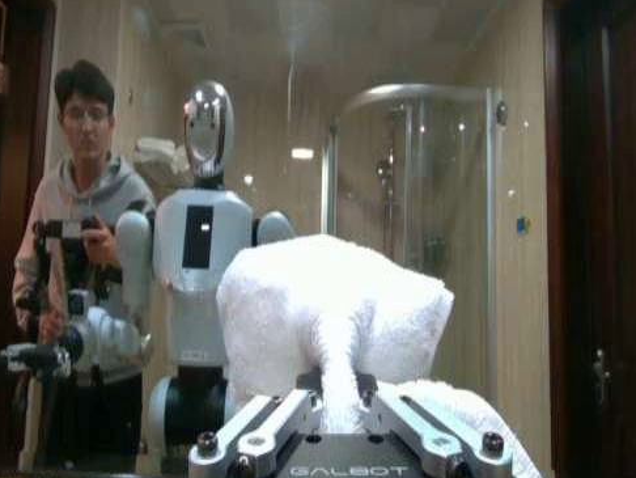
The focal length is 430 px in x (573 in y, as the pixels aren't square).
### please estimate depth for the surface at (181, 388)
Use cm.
111.1 centimetres

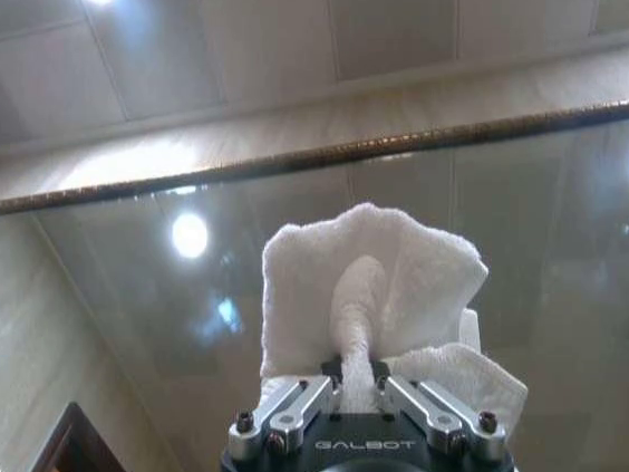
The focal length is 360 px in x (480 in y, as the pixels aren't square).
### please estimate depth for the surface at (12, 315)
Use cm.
106.8 centimetres

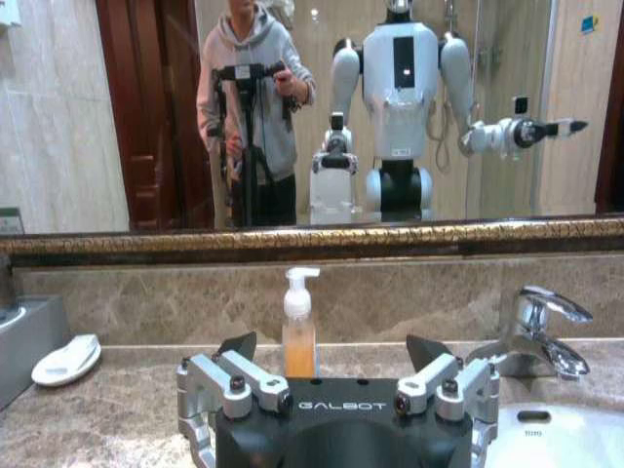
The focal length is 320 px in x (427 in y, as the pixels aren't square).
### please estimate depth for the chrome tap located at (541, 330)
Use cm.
34.2 centimetres

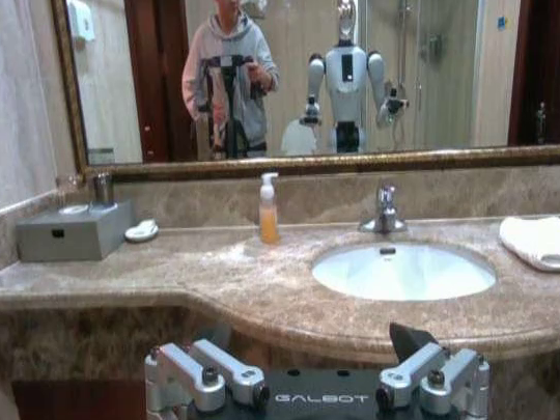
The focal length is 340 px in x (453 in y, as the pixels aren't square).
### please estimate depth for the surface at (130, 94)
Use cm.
125.4 centimetres

